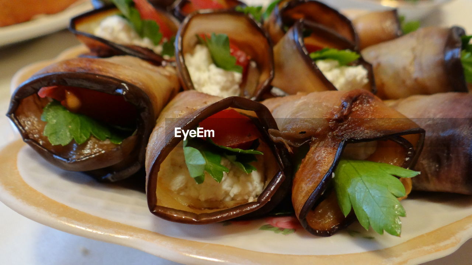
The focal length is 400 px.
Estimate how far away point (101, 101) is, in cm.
14.5
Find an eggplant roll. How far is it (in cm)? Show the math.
Location: (99, 103)
Edge pixels: (13, 121), (177, 91)
Size in pixels = √((177 - 13)² + (121 - 91)²) = 167 px
Real size ≈ 5.9 cm
Depth = focal length · real size / size in pixels = 400 · 5.9 / 167 = 14.1 cm
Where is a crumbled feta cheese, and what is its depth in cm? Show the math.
Location: (210, 187)
Edge pixels: (159, 172), (263, 188)
Size in pixels = √((263 - 159)² + (188 - 172)²) = 105 px
Real size ≈ 3.4 cm
Depth = focal length · real size / size in pixels = 400 · 3.4 / 105 = 13.0 cm
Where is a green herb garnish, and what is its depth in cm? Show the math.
Location: (372, 192)
Edge pixels: (339, 161), (401, 221)
Size in pixels = √((401 - 339)² + (221 - 161)²) = 86 px
Real size ≈ 2.5 cm
Depth = focal length · real size / size in pixels = 400 · 2.5 / 86 = 11.6 cm
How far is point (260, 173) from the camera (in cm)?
13.1
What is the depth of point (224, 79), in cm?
17.7
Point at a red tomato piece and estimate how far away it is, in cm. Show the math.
Location: (93, 104)
Edge pixels: (40, 89), (136, 116)
Size in pixels = √((136 - 40)² + (116 - 89)²) = 100 px
Real size ≈ 3.6 cm
Depth = focal length · real size / size in pixels = 400 · 3.6 / 100 = 14.4 cm
